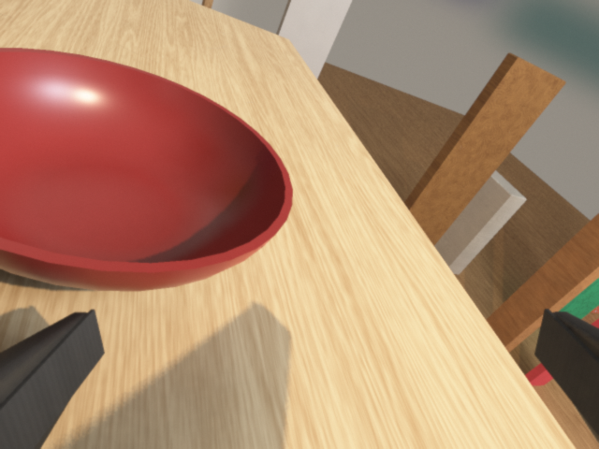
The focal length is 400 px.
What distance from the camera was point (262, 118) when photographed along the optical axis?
0.273 metres

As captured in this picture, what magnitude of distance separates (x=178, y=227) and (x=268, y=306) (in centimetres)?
4.5

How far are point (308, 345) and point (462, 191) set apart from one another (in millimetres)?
1674

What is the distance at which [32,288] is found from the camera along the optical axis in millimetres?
113

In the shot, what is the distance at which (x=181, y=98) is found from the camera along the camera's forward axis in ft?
0.587

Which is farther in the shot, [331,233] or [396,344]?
[331,233]

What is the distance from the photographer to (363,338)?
0.152 meters

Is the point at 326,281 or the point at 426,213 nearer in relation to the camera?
the point at 326,281

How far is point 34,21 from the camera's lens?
9.64 inches

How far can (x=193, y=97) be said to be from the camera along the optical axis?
0.179m

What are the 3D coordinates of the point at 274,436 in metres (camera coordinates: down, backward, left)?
(0.058, -0.109, 0.007)

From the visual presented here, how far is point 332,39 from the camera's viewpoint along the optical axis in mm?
1558

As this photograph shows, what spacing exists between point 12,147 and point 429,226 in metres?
1.750

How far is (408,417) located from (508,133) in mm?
1622

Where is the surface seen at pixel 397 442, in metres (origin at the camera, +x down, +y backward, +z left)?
(0.067, -0.123, -0.030)

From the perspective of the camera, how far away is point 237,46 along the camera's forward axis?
0.381 m

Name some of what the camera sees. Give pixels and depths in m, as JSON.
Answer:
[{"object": "bowl", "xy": [126, 177], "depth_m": 0.161}]

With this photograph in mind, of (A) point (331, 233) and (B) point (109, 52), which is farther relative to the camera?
(B) point (109, 52)
